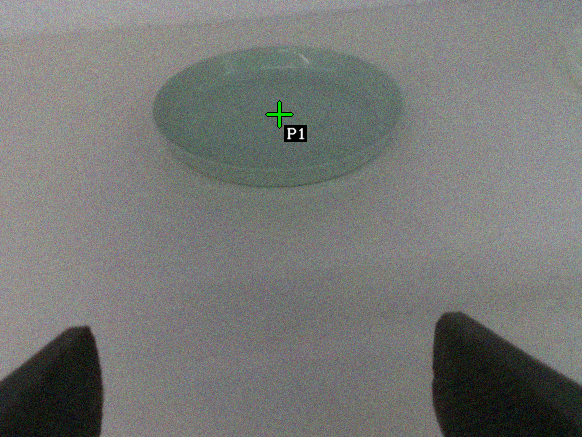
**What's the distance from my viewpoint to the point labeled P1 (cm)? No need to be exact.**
approx. 43 centimetres

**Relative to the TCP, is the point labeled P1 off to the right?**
yes

